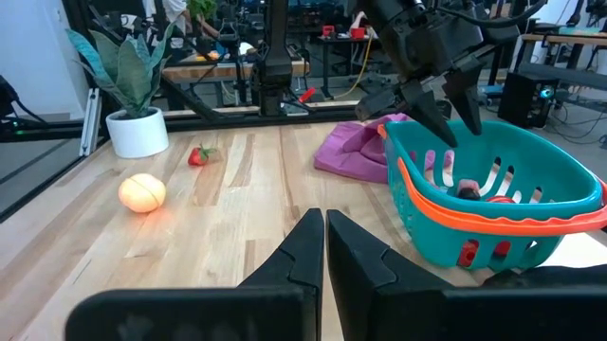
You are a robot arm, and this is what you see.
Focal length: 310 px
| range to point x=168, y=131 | 28.0in. |
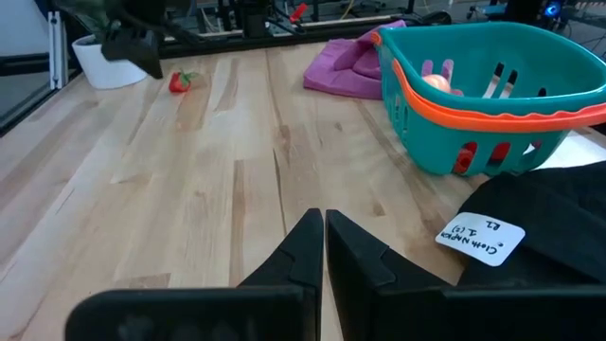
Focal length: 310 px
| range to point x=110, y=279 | 8.9in. |
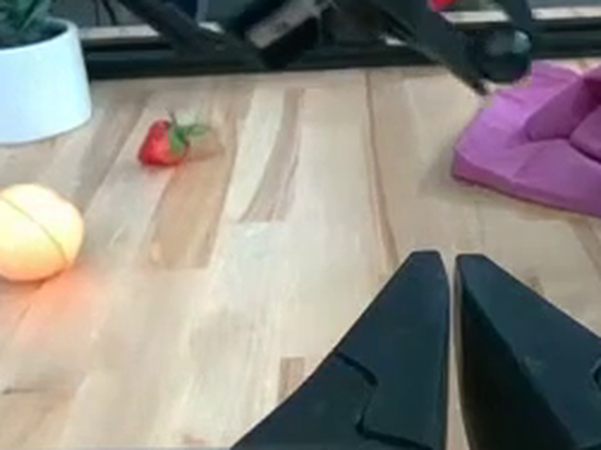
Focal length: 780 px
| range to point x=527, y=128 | 21.2in. |
